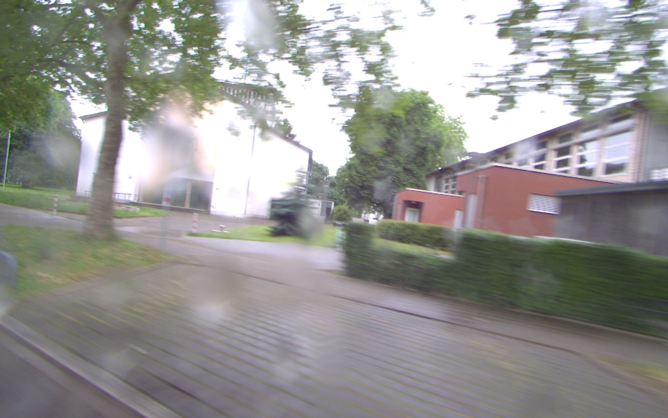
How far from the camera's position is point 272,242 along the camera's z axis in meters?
17.7

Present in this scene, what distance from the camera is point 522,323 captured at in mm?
6943

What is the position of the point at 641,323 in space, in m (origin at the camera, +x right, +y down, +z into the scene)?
(5.58, 1.99, 7.02)

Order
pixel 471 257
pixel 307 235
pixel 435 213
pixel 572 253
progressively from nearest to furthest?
pixel 572 253 → pixel 471 257 → pixel 307 235 → pixel 435 213

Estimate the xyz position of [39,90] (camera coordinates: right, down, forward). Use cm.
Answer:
(-1607, -625, 2368)

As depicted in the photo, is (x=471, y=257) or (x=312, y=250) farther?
(x=312, y=250)

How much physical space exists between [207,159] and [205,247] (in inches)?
1384

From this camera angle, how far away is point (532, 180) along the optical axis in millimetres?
17172

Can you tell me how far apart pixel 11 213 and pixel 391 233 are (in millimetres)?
18449

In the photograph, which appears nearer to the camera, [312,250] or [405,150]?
[312,250]

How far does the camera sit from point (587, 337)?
21.7ft

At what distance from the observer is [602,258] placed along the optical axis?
7455 millimetres

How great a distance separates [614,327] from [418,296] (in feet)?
12.4

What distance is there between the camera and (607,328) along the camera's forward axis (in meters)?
7.14

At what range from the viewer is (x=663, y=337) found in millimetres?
6849

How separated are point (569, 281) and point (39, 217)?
20370 mm

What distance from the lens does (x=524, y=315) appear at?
7750 millimetres

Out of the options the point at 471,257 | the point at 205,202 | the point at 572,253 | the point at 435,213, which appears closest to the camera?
the point at 572,253

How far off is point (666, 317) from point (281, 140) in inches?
2009

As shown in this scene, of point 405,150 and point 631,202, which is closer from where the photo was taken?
point 631,202

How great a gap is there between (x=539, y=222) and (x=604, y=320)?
1073cm

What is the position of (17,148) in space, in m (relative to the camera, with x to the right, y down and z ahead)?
(-37.88, -6.97, 51.78)

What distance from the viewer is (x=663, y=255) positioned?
28.0ft
